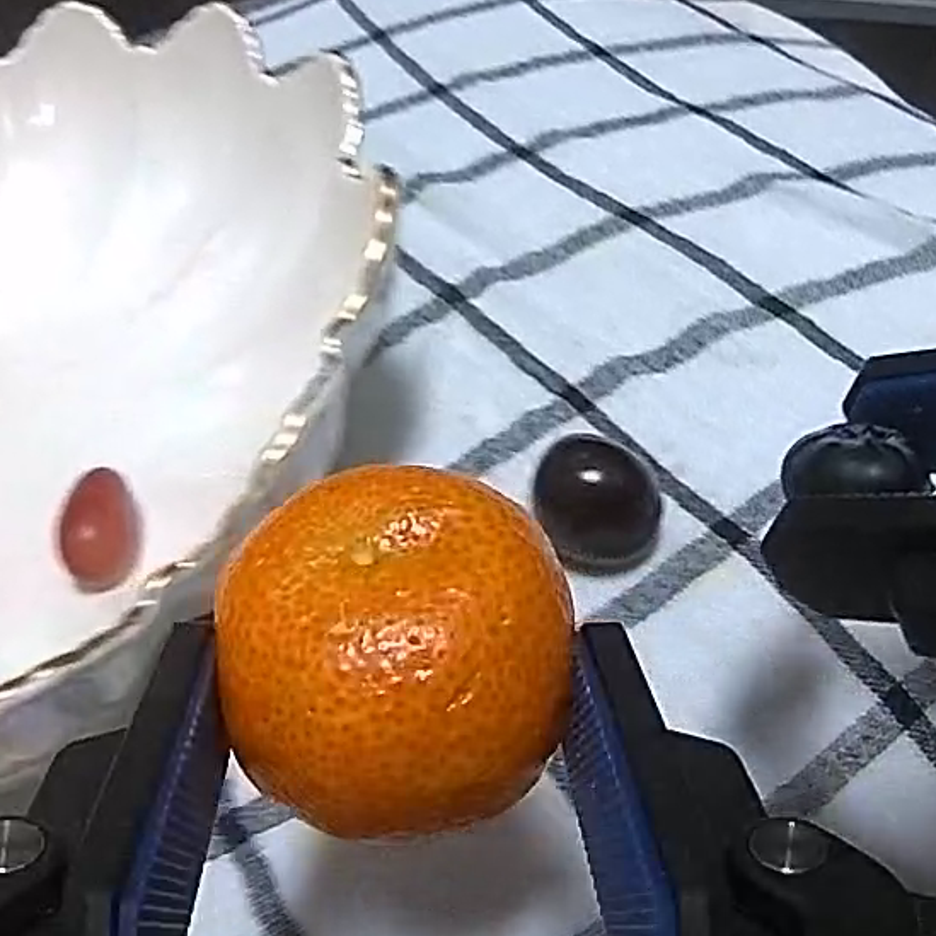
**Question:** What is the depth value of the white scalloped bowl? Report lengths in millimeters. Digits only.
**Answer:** 311

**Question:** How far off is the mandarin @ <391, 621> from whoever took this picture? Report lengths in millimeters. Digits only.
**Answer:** 104

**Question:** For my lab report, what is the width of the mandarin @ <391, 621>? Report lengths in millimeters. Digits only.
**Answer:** 39

